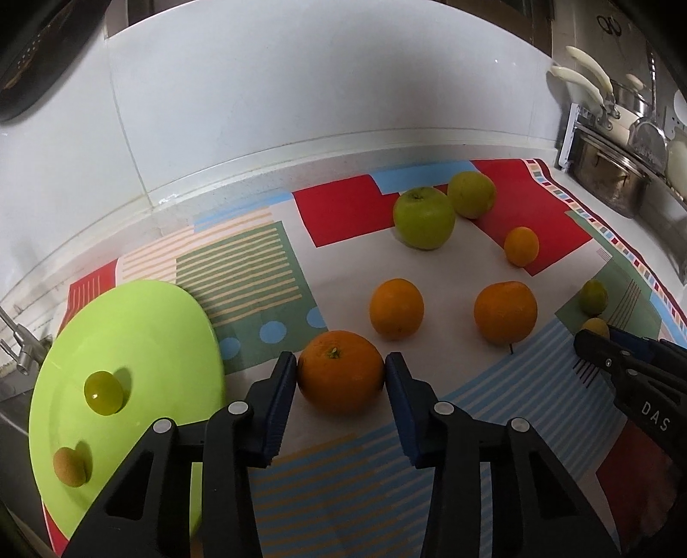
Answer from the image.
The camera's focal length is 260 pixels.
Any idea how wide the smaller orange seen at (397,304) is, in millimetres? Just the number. 31
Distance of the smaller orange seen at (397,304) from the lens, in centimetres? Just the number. 13.8
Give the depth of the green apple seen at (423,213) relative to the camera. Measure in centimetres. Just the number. 17.6
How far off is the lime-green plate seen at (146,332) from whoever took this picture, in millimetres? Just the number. 150
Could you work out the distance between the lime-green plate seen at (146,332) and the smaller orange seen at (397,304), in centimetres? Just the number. 17.0
